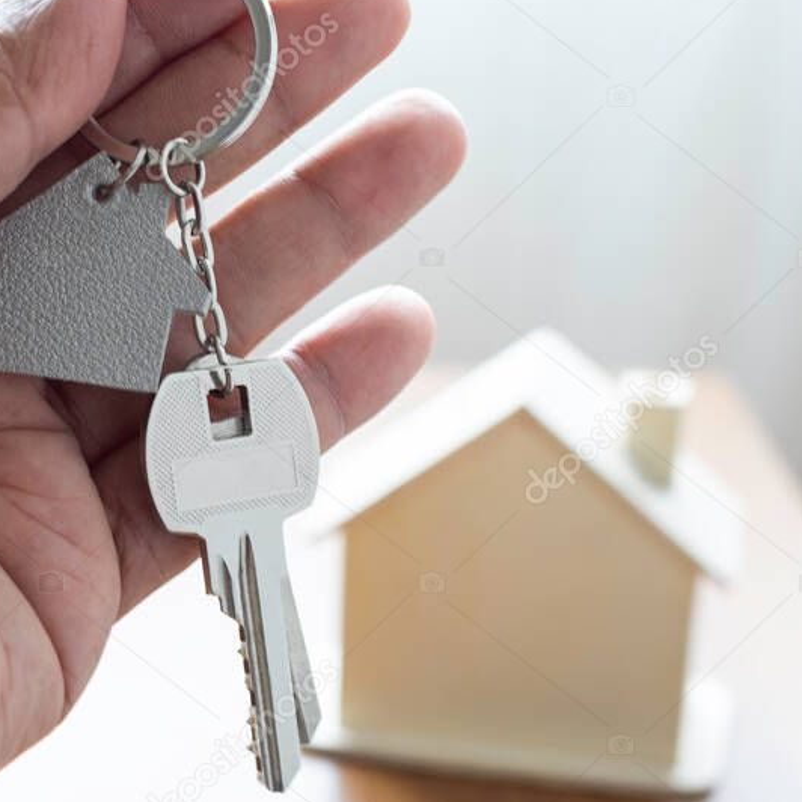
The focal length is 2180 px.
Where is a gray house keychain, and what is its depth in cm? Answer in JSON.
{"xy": [113, 237], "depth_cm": 27.9}
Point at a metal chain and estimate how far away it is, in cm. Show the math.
Position in the image: (199, 255)
Endpoints: (174, 140), (226, 391)
Span in the image = √((226 − 174)² + (391 − 140)²) = 256 px
True span ≈ 3.3 cm
Depth = focal length × true span / span in the image = 2180 × 3.3 / 256 = 28.1 cm
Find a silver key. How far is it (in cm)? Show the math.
Position in the image: (246, 529)
Endpoints: (210, 356), (287, 786)
Span in the image = √((287 − 210)² + (786 − 356)²) = 437 px
True span ≈ 5.5 cm
Depth = focal length × true span / span in the image = 2180 × 5.5 / 437 = 27.4 cm
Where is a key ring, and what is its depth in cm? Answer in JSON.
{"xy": [258, 58], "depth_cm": 27.6}
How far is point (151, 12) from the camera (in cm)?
29.2
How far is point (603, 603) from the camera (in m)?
0.306
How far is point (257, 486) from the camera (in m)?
0.273
